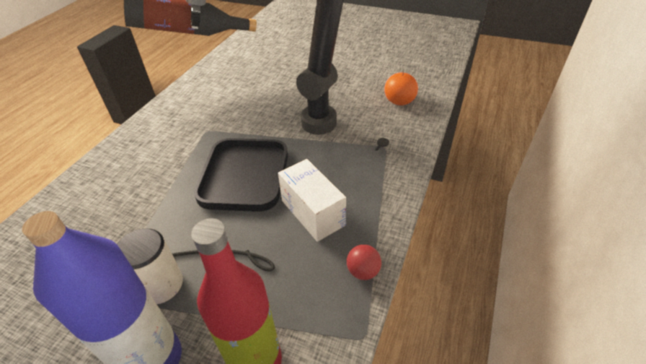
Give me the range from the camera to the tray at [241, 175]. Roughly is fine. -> 855 millimeters
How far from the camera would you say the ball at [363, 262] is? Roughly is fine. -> 636 millimeters
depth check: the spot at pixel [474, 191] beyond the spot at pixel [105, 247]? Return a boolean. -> true
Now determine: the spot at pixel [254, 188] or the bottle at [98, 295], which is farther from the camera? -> the spot at pixel [254, 188]
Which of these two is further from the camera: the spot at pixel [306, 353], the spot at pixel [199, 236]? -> the spot at pixel [306, 353]
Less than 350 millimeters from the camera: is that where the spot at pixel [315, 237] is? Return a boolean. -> false
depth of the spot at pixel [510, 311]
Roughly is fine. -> 1183 millimeters
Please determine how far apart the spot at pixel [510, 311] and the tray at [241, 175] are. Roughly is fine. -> 884 millimeters
